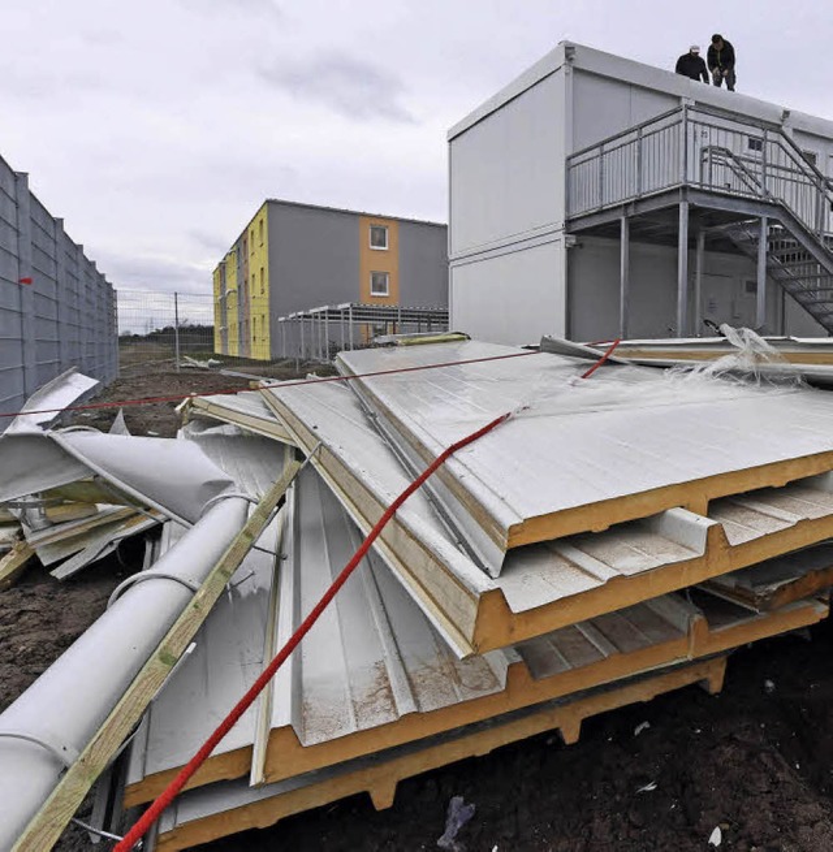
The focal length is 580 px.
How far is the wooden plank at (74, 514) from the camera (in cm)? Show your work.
Opposite edges: (45, 516), (97, 507)
Actual span ≈ 32.1 cm
Span in pixels = √((97 - 45)² + (516 - 507)²) = 53 px
Distance from the camera = focal length · actual span / span in pixels = 580 · 32.1 / 53 = 351.3 cm
